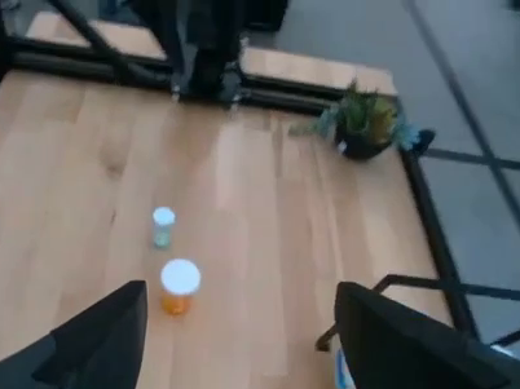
How far apart are the fingertips and the white cap at (181, 273) in cm? No need to be exact.
38
What's the camera's distance to the small bottle at (164, 215) in cm? No need to be exact.
53
gripper has to go left to reach the small bottle at (164, 215)?
Yes
